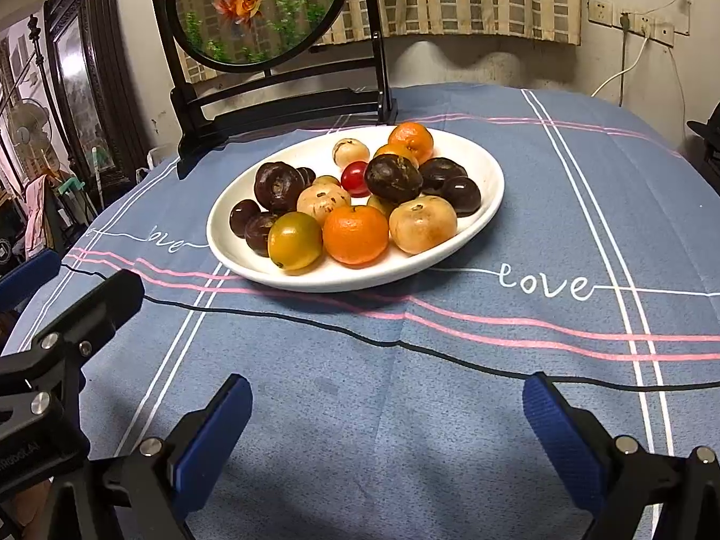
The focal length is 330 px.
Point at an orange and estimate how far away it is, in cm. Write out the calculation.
Position in the image: (353, 232)
Endpoints: (322, 235), (388, 235)
Apparent size = 388 − 322 = 66 px
Real size ≈ 4.3 cm
Distance = focal length × real size ÷ apparent size = 330 × 4.3 ÷ 66 = 21.5 cm
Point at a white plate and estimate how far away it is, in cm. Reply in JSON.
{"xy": [306, 155], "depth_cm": 34.2}
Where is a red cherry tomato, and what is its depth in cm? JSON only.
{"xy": [353, 174], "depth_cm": 27.7}
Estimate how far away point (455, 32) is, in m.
0.716
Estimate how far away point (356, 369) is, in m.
0.176
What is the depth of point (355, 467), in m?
0.136
